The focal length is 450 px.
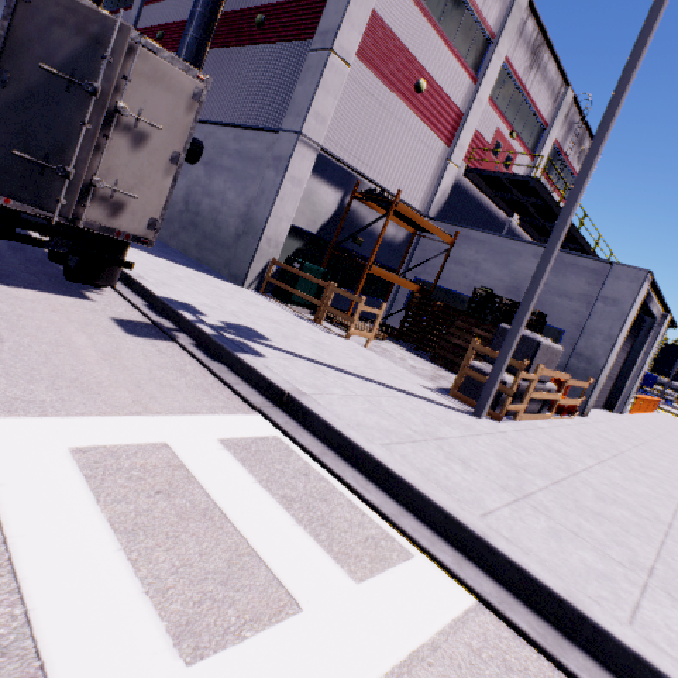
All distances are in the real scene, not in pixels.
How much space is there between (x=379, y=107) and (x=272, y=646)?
51.5 feet

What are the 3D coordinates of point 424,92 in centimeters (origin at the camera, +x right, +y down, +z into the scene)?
(316, -918, 1623)

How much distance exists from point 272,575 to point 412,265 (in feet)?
57.2

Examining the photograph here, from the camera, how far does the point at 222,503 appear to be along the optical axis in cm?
354

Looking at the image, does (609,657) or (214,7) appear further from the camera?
(214,7)

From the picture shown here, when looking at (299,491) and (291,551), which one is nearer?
(291,551)

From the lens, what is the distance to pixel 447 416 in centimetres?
806

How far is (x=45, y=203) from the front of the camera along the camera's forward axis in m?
5.39

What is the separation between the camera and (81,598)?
2.32m

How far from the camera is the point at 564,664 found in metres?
3.44

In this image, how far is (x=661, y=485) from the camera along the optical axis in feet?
31.8

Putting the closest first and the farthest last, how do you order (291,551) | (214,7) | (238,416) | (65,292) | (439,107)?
(291,551) → (238,416) → (65,292) → (214,7) → (439,107)

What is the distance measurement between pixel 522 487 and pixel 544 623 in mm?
2403

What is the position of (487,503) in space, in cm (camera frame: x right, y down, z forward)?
(151, 169, 503)

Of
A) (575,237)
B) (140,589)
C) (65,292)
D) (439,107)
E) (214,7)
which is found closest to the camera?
(140,589)

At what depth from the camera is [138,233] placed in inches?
268

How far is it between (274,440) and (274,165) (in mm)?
10535

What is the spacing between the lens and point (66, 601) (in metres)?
2.27

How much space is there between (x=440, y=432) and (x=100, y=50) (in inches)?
271

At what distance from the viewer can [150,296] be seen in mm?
8157

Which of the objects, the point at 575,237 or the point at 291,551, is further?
the point at 575,237

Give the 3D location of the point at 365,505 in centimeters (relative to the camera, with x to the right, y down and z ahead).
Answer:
(23, 155, 449)

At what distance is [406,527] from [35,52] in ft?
22.0
